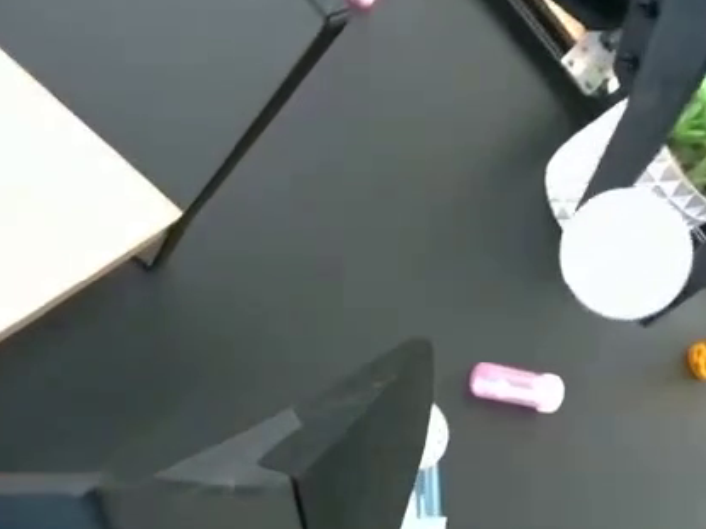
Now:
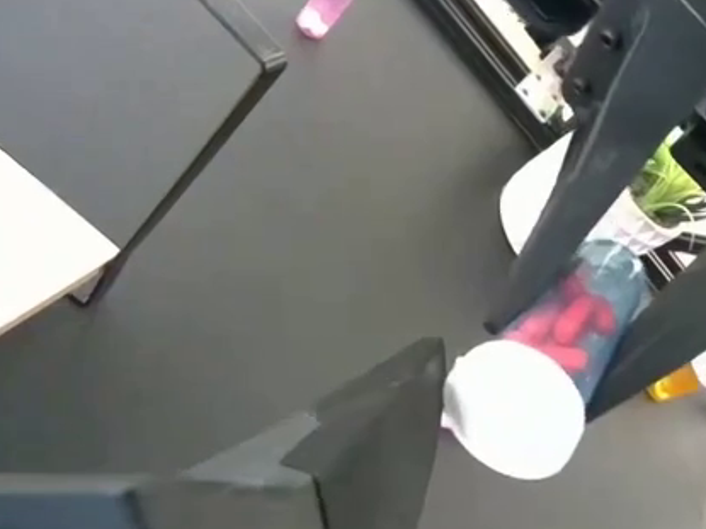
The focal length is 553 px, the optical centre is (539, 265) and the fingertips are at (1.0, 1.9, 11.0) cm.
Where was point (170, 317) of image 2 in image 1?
[229, 282]
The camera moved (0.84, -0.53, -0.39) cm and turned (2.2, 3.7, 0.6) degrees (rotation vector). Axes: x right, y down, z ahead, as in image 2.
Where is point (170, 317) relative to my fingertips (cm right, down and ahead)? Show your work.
In image 1: (229, 282)
Lens distortion: small, but the parallax is too slight for a reliable depth
Estimated depth ≈ 27.3 cm
Right of the camera ≈ -18.4 cm
Down from the camera ≈ 2.6 cm
From the fingertips = (right, down, depth) - fingertips = (-18.4, 2.6, 27.3) - (1.0, 1.9, 11.0) = (-19.4, 0.7, 16.3) cm
Would the fingertips close on that exact spot? no
